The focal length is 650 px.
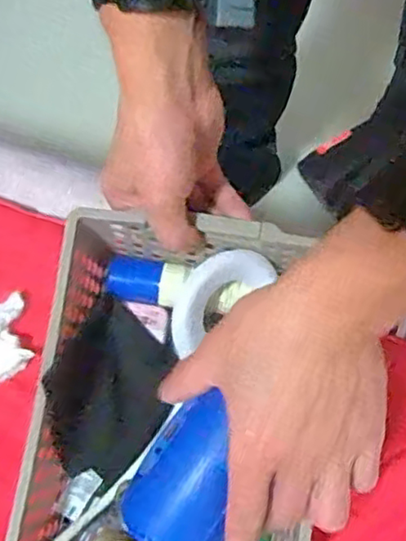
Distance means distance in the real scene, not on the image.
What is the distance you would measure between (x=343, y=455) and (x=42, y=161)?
0.378 m

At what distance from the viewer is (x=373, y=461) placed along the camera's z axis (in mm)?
379

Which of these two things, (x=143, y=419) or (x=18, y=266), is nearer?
(x=143, y=419)

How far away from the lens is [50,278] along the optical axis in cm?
53.3

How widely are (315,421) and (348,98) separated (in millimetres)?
817

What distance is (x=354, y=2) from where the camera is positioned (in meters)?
1.026

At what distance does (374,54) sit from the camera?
3.402ft

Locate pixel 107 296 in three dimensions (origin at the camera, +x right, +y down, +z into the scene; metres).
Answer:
(-0.073, 0.019, 0.503)

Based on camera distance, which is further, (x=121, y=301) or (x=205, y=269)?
(x=121, y=301)

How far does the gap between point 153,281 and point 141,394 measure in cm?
8.6

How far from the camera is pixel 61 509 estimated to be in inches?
18.61

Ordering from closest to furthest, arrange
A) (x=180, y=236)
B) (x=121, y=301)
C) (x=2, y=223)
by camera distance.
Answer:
(x=180, y=236) < (x=121, y=301) < (x=2, y=223)

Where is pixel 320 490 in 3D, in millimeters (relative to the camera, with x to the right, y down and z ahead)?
(67, 125, 374)

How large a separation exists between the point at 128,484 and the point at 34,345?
0.136 metres

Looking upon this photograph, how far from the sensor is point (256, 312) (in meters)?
0.351

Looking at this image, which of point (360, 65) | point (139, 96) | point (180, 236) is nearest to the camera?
point (139, 96)

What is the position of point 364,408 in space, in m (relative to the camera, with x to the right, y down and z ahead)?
(0.090, 0.076, 0.362)

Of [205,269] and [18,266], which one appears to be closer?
[205,269]

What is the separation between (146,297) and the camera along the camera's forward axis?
0.507m

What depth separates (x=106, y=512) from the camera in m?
0.450

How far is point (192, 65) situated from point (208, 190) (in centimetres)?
10.9

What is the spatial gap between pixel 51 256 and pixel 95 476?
0.594ft

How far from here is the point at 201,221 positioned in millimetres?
455
